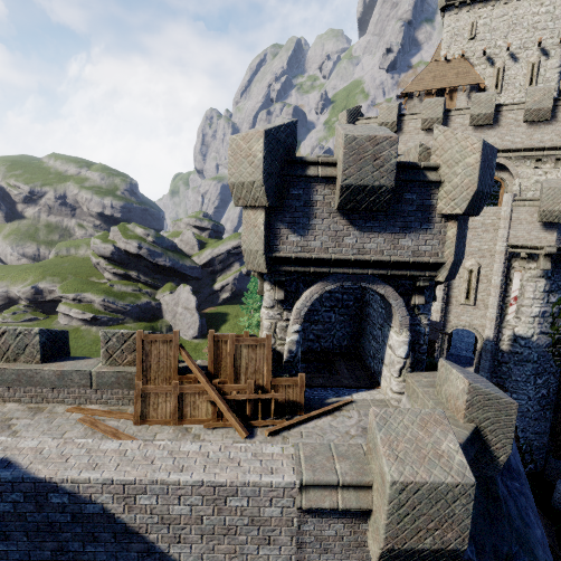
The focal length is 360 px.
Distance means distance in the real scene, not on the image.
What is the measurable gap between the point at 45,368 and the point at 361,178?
9836mm

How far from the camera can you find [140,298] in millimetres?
59788

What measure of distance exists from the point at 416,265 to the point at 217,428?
6791mm

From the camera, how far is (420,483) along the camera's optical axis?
5.39m

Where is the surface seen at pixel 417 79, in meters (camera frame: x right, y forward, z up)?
(13.27, 34.62, 19.47)

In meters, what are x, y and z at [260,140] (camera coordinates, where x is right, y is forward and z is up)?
(-0.47, 8.60, 3.38)

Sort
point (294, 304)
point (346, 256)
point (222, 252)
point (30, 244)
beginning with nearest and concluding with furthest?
point (346, 256) < point (294, 304) < point (222, 252) < point (30, 244)

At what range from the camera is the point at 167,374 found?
9696mm

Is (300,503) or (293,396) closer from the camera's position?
(300,503)

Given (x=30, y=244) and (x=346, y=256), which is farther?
(x=30, y=244)

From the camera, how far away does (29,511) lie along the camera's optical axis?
237 inches

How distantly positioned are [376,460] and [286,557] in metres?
2.36

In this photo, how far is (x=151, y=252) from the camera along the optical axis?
201 ft

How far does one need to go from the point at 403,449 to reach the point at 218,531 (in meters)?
3.46

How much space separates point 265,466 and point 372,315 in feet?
26.2

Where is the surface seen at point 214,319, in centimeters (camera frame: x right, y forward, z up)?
(-1170, 6290, -676)

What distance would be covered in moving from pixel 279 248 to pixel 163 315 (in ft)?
183

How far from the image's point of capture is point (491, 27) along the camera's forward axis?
32673 mm

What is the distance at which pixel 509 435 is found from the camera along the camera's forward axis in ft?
26.2

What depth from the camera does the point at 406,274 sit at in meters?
9.81

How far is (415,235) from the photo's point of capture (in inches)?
377

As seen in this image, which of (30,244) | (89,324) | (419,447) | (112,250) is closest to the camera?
(419,447)

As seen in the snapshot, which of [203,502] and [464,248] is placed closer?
[203,502]
